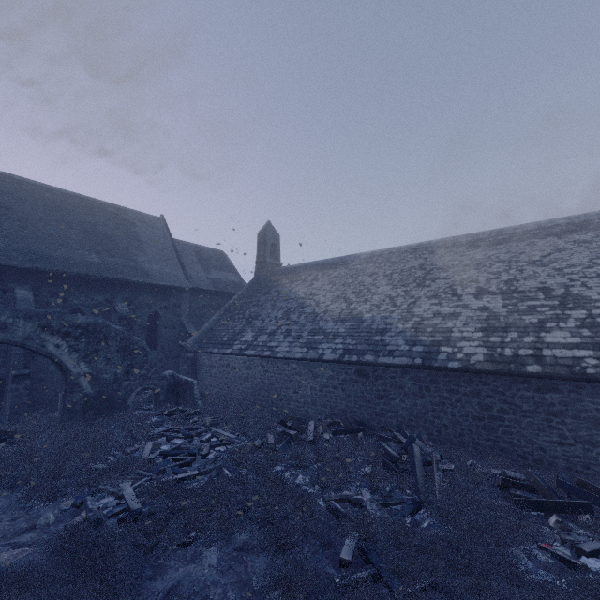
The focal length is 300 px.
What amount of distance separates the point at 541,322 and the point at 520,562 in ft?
23.0

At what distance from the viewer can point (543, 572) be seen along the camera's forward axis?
4.91 meters

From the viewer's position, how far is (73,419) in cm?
1231

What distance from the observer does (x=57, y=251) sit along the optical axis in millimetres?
16406

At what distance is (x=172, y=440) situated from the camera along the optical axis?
10.9 m

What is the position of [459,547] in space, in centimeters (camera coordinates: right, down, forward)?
(265, 411, 497)

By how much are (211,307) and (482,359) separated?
62.3 ft

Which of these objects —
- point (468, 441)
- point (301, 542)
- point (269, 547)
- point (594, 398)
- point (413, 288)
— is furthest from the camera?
point (413, 288)

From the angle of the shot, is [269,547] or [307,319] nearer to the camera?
[269,547]

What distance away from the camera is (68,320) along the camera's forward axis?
489 inches

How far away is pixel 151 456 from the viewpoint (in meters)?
9.28

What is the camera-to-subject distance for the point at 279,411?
1378cm

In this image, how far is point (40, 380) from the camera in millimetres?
14992

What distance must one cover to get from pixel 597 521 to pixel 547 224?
12.2 meters

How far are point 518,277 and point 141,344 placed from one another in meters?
16.6

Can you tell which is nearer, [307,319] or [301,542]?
[301,542]

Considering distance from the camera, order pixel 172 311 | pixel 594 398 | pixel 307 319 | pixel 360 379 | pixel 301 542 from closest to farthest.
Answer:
1. pixel 301 542
2. pixel 594 398
3. pixel 360 379
4. pixel 307 319
5. pixel 172 311

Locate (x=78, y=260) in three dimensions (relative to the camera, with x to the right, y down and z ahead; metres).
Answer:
(-12.49, -2.25, 16.91)

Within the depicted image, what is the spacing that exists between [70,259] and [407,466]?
62.5 ft

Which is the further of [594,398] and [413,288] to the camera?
[413,288]

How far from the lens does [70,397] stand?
1230 centimetres

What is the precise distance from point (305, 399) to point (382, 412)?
11.9 ft

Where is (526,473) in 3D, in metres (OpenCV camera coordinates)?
(5.34, 4.11, 7.08)
